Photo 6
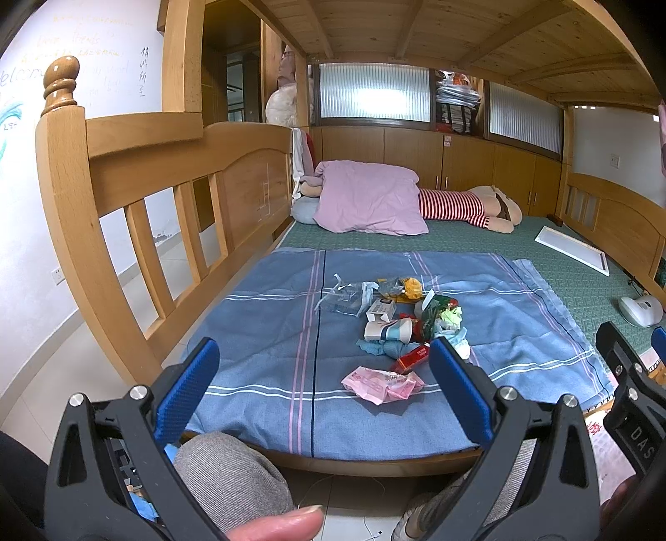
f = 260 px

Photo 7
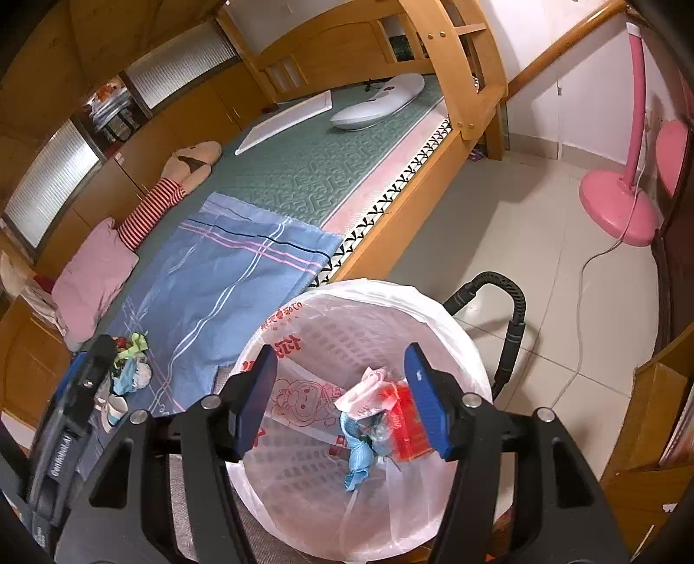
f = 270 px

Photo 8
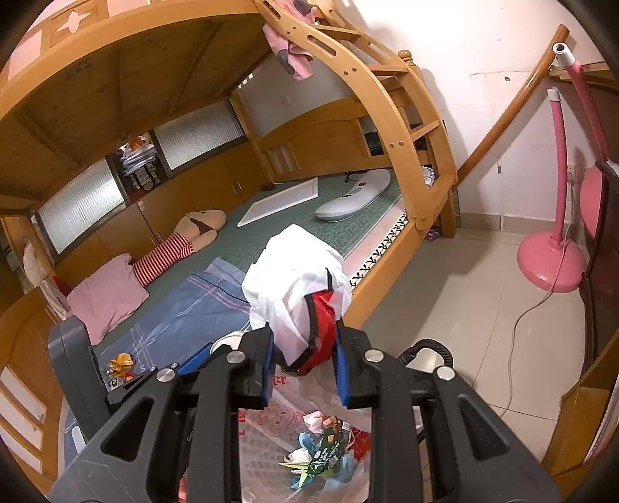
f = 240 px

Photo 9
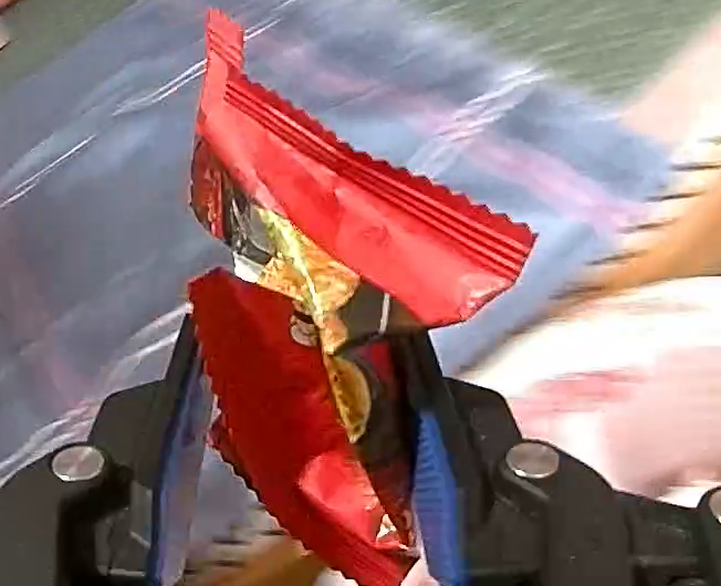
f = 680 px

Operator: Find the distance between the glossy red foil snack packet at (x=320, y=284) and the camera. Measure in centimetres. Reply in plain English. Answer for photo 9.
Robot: The depth of the glossy red foil snack packet at (x=320, y=284) is 10.0 cm.
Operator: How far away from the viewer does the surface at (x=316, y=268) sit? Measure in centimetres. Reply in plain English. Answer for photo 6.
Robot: In camera coordinates, the surface at (x=316, y=268) has a depth of 80.1 cm.
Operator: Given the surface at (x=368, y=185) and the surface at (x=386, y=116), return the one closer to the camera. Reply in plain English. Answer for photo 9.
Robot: Of the surface at (x=368, y=185) and the surface at (x=386, y=116), the shallower in depth is the surface at (x=368, y=185).
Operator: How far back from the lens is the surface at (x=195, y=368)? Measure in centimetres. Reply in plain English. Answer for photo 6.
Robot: The surface at (x=195, y=368) has a depth from the camera of 8.8 cm.
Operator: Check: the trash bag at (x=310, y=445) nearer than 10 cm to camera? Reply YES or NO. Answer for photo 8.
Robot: NO.
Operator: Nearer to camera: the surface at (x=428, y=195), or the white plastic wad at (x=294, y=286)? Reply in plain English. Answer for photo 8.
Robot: When the surface at (x=428, y=195) and the white plastic wad at (x=294, y=286) are compared by distance to the camera, the closer is the white plastic wad at (x=294, y=286).
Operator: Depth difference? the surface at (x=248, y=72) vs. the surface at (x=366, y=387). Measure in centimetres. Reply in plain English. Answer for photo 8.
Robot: The distance from the camera to the surface at (x=248, y=72) exceeds that to the surface at (x=366, y=387) by 129.3 cm.
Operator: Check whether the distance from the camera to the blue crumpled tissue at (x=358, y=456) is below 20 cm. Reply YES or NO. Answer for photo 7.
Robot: NO.
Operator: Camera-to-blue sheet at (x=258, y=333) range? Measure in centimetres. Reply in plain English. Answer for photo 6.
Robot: The depth of the blue sheet at (x=258, y=333) is 54.0 cm.
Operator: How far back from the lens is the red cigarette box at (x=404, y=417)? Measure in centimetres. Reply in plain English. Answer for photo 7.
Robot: Measured from the camera, the red cigarette box at (x=404, y=417) is 29.7 cm away.
